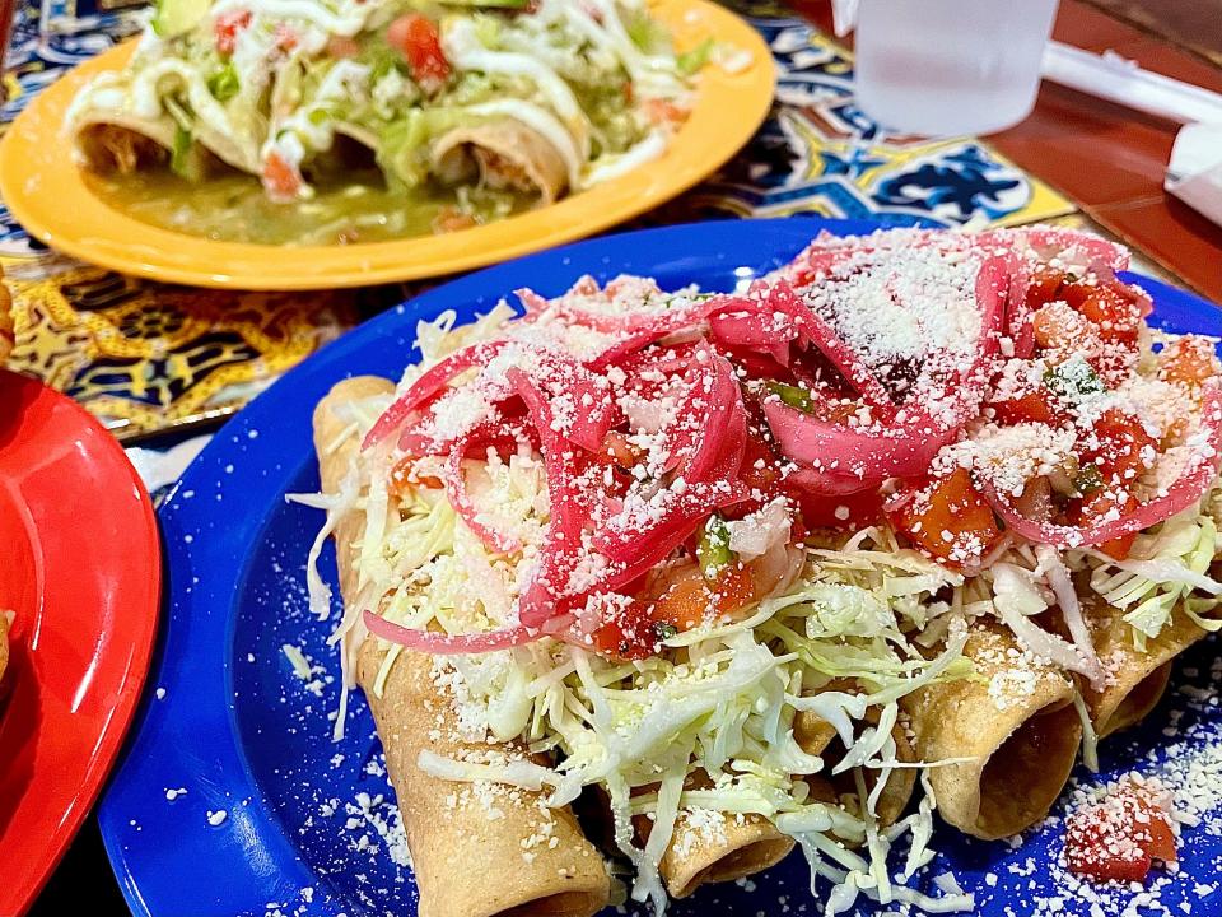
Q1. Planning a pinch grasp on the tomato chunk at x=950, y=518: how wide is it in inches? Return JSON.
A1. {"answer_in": 0.6}

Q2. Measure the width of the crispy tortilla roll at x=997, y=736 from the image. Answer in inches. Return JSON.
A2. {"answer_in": 1.1}

